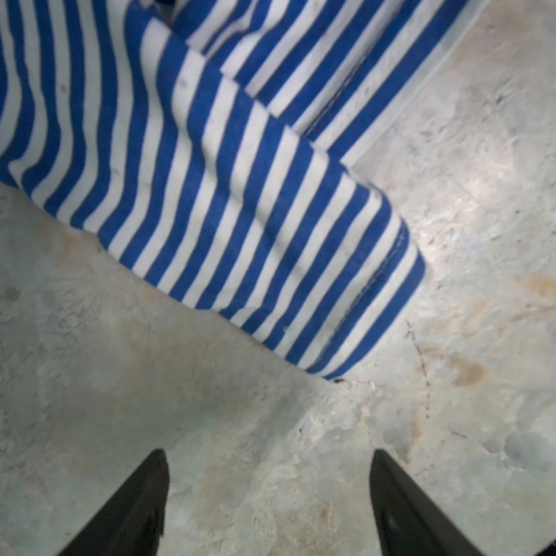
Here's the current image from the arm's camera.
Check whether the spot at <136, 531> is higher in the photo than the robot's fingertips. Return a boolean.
False
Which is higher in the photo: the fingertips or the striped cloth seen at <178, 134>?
The striped cloth seen at <178, 134>
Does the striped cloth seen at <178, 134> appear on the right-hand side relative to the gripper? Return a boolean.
False
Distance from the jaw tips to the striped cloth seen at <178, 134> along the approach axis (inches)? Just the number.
1.6
